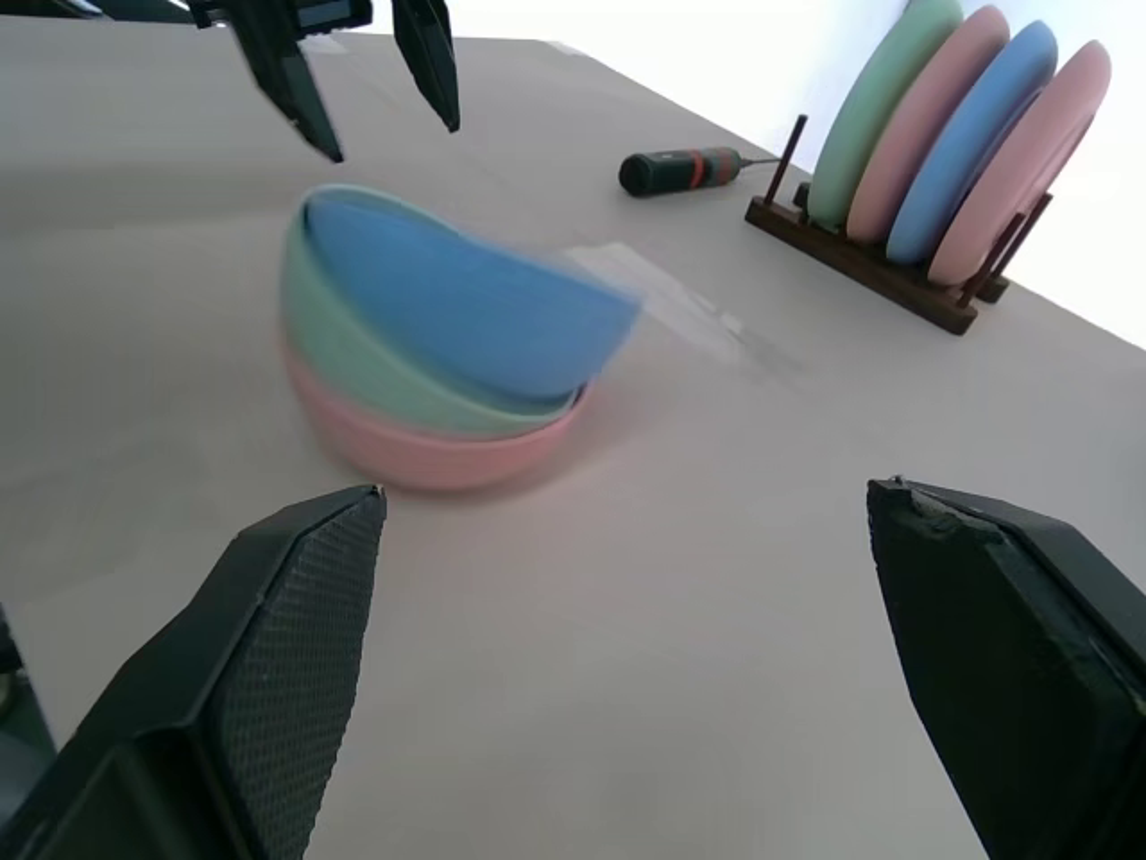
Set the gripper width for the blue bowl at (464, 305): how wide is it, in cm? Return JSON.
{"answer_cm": 4.9}
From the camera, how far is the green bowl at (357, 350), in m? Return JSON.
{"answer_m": 0.253}
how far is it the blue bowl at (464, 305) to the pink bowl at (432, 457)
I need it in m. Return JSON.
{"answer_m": 0.065}
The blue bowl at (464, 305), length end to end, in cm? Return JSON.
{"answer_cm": 11.9}
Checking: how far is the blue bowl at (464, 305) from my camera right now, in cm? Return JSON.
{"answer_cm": 24.8}
